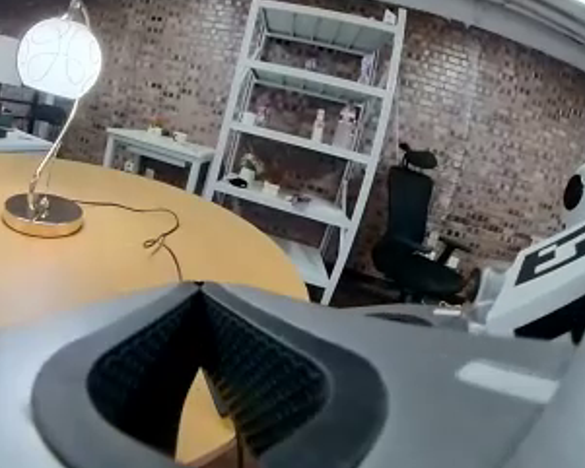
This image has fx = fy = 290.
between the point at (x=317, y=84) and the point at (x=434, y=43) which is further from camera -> The point at (x=434, y=43), it's more distant.
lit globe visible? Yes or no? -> yes
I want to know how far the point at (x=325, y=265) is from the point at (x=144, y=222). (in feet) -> They're about 7.0 feet apart.
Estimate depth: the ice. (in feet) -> I don't see the ice anywhere in the frame.
